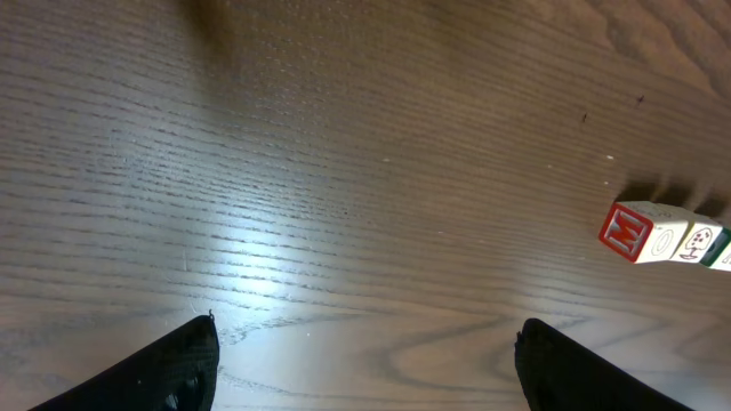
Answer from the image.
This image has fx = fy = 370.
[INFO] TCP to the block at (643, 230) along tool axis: 126 mm.
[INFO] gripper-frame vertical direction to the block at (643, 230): Down.
